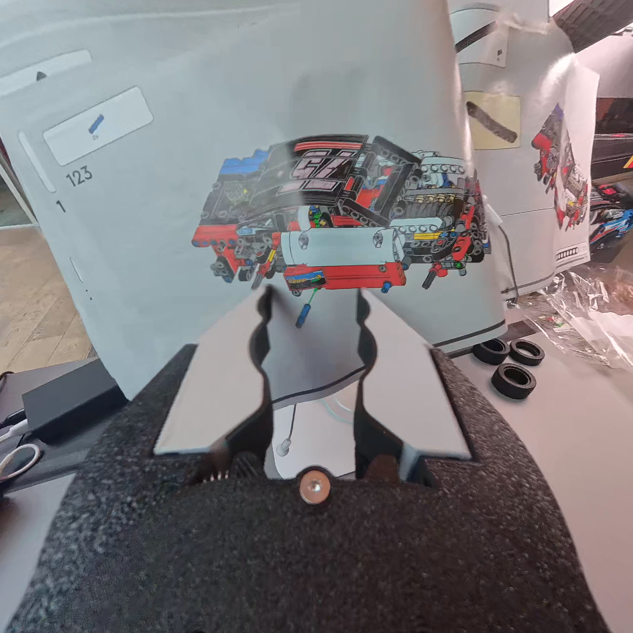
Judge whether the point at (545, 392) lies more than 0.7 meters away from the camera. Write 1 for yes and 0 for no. 0
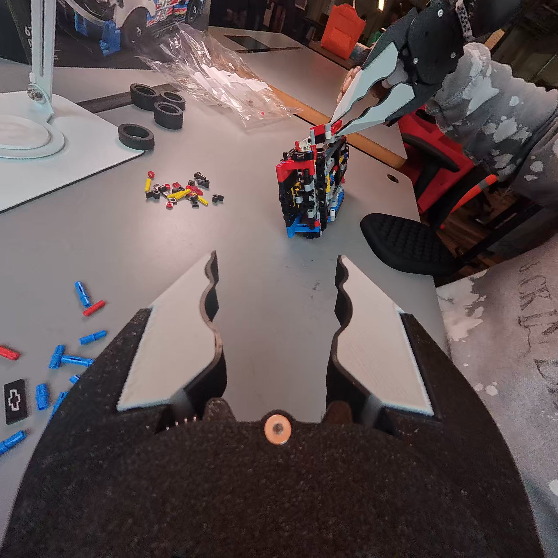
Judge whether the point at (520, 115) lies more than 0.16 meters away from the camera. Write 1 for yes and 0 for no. 1
